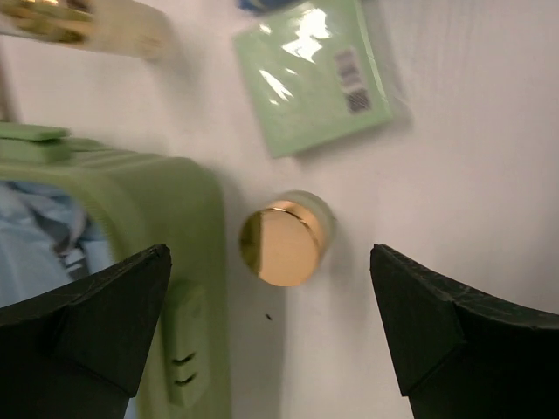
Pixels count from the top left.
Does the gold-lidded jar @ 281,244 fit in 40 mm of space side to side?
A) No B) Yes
A) No
